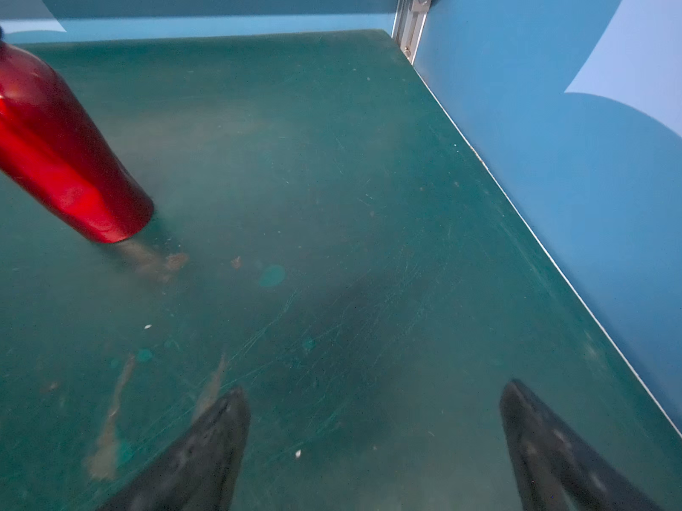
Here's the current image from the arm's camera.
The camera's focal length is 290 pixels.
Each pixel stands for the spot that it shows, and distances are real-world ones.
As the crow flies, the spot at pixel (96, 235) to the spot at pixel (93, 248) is 12 millimetres.
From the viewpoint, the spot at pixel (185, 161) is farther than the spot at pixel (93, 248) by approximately 41 millimetres.
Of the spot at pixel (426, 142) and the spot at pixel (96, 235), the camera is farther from the spot at pixel (426, 142).
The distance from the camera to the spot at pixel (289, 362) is 194 millimetres.
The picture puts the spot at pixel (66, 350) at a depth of 190 millimetres.
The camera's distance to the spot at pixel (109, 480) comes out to 166 millimetres.
